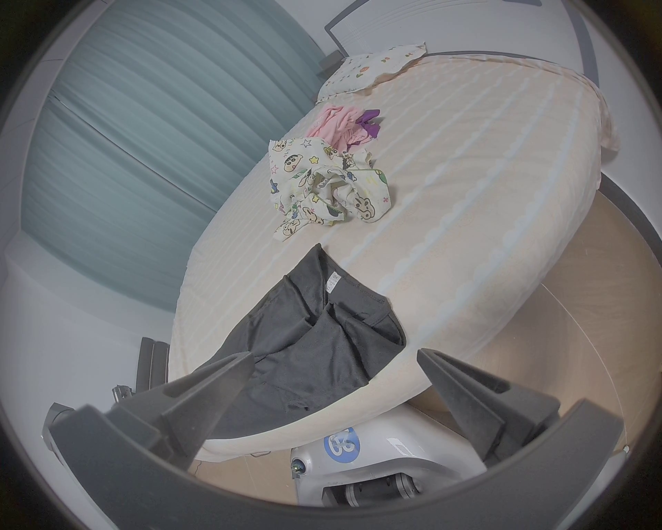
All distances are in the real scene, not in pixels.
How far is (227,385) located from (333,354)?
6.29 inches

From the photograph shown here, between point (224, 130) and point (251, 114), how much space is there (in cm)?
25.7

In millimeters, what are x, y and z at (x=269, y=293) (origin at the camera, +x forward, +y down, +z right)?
(354, 58, -127)

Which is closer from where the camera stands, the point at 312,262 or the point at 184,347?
the point at 312,262

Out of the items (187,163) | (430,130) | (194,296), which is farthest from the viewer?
(187,163)

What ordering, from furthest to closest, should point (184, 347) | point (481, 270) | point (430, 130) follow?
point (184, 347) > point (430, 130) > point (481, 270)

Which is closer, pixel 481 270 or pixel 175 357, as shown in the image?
pixel 481 270

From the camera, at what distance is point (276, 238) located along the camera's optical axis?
1.363ft

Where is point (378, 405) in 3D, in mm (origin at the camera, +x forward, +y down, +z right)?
(191, 182, 62)

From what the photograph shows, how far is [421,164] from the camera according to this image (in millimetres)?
274

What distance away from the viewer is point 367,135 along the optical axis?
407 mm

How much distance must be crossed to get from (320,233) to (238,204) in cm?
75.0

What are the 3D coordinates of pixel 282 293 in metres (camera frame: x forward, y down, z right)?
(0.328, 0.053, -0.091)

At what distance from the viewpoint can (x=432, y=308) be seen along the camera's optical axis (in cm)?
18.1

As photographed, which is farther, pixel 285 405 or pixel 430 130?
pixel 430 130

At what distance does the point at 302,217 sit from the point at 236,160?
1400 millimetres

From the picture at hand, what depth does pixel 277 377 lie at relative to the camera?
0.239 m

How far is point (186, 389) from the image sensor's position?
47mm

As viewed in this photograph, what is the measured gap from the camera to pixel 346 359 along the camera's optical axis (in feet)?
0.641

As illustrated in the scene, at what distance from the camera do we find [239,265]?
0.520 metres

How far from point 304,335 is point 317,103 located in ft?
4.840

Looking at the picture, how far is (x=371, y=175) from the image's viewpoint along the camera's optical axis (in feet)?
0.843

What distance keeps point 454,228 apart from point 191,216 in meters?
1.934
